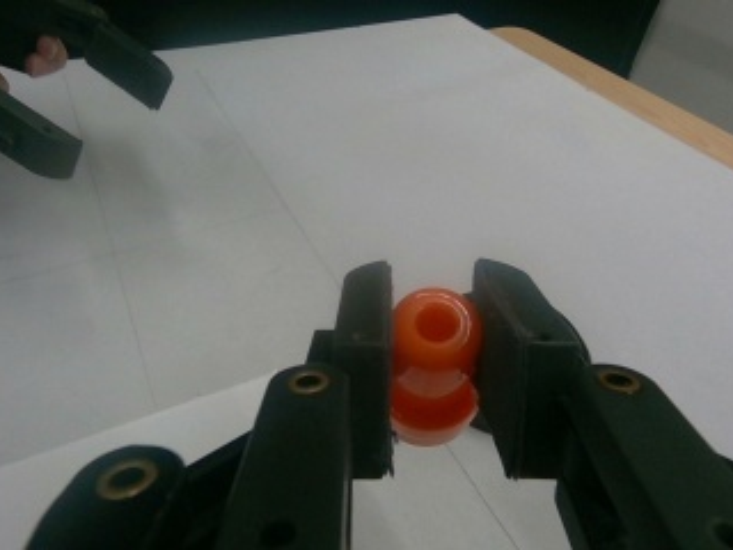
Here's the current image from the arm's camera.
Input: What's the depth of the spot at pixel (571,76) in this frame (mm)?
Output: 470 millimetres
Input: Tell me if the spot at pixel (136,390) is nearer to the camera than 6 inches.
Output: no
